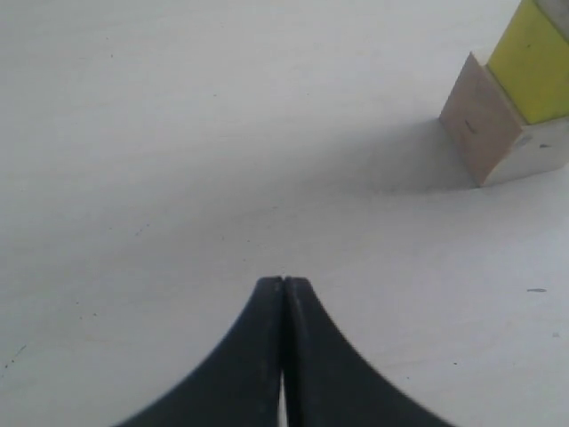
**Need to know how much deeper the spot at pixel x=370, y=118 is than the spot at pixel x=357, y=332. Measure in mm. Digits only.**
95

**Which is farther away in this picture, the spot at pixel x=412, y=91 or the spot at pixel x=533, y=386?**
spot at pixel x=412, y=91

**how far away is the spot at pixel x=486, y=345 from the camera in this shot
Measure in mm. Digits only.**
308

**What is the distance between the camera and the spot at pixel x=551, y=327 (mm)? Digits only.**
314

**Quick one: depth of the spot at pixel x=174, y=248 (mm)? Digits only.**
345

